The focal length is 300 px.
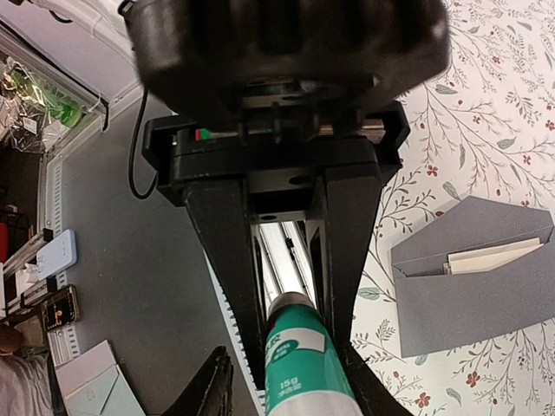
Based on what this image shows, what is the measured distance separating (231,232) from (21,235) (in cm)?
264.0

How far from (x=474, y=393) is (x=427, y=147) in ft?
1.00

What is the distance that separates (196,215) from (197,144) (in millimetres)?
24

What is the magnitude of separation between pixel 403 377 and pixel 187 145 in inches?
12.88

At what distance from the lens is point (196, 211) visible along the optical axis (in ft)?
0.30

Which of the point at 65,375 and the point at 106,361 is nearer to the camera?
the point at 106,361

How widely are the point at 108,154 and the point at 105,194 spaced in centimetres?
8.4

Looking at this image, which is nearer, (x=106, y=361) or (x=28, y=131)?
(x=106, y=361)

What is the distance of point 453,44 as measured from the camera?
0.35m

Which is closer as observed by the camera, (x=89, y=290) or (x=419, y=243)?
(x=419, y=243)

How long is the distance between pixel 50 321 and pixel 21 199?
2482 millimetres

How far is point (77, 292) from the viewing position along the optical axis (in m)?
0.45

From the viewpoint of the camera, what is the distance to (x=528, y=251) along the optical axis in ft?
0.84

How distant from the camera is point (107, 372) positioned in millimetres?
378

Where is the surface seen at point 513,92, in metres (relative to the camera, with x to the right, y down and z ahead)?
(0.336, -0.163, 0.308)

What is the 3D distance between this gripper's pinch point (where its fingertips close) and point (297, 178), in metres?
0.06

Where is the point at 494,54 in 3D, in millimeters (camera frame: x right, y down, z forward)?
(333, -234, 329)

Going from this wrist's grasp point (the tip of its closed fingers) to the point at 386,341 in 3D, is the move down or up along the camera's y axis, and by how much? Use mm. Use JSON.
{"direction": "down", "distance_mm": 98}

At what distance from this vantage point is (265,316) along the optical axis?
0.335 feet

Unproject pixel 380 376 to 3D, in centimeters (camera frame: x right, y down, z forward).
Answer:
(11.5, 19.2, 28.3)

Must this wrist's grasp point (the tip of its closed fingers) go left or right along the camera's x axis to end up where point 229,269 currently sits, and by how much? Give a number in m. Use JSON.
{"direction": "left", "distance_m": 0.017}

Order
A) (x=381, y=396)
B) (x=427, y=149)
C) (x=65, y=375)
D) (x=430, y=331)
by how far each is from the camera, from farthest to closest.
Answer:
(x=65, y=375) → (x=427, y=149) → (x=430, y=331) → (x=381, y=396)

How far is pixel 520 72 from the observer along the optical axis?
1.015 ft

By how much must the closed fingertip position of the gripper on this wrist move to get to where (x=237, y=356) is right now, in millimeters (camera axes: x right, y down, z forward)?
(-53, 137, 244)

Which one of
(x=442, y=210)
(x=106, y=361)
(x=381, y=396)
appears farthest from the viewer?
(x=106, y=361)

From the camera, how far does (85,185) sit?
51.1cm

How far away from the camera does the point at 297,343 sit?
7.8cm
